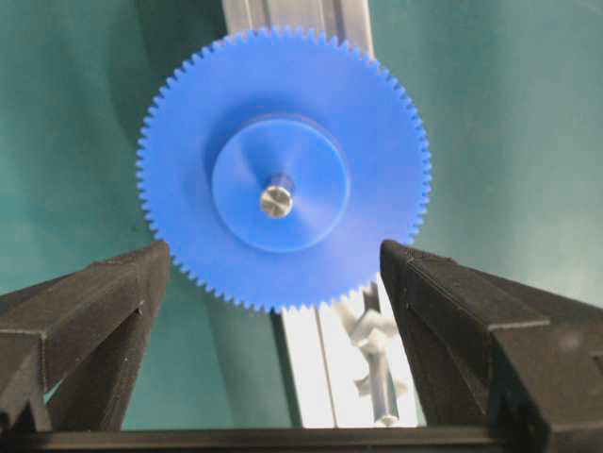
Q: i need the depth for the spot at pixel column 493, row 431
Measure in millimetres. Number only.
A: 92
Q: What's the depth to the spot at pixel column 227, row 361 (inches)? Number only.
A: 13.7
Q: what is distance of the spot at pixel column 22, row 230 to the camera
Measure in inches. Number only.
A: 12.9
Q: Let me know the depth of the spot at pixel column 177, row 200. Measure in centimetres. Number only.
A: 25.0
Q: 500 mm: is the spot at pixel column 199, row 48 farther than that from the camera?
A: No.
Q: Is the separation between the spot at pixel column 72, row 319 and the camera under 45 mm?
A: No.
